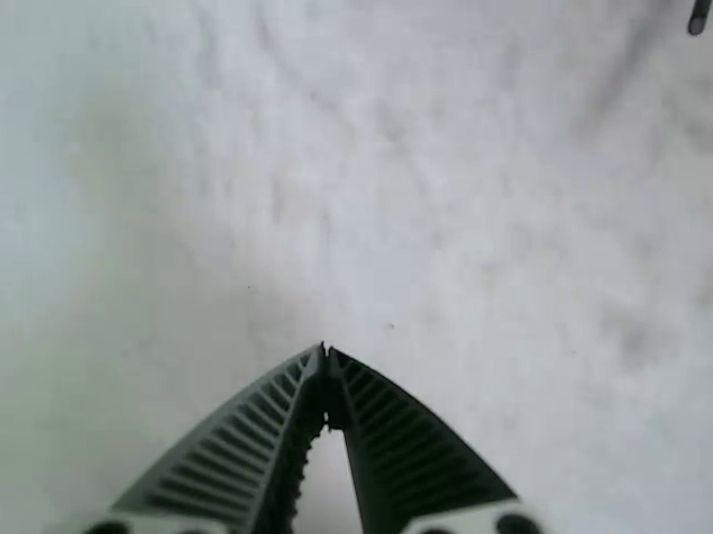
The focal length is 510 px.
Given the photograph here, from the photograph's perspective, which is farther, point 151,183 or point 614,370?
point 151,183

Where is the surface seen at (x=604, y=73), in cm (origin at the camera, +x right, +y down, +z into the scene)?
(7.0, -5.4, 14.3)

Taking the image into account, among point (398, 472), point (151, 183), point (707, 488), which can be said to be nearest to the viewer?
point (398, 472)

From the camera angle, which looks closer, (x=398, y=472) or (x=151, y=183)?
(x=398, y=472)

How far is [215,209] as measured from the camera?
176mm

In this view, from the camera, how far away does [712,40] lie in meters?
0.135

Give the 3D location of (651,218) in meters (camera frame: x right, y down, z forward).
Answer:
(0.081, -0.013, 0.140)

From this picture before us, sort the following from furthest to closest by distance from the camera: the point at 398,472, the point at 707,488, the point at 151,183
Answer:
the point at 151,183, the point at 707,488, the point at 398,472

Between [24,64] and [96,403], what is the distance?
0.133 metres

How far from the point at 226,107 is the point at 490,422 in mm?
134

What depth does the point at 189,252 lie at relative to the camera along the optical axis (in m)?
0.178

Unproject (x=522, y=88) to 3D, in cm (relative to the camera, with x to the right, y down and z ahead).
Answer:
(4.8, -5.2, 14.8)

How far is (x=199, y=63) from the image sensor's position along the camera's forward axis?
17.6 centimetres

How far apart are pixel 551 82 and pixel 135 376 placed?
16.9cm

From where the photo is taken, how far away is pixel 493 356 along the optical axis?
151 millimetres

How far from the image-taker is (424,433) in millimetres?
97

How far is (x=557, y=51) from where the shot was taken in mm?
146

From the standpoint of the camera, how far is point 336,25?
0.163 m

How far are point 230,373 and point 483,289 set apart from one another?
8.9cm

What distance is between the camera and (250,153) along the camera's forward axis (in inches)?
6.76

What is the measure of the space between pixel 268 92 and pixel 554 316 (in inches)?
4.53

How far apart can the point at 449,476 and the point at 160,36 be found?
17.3 cm
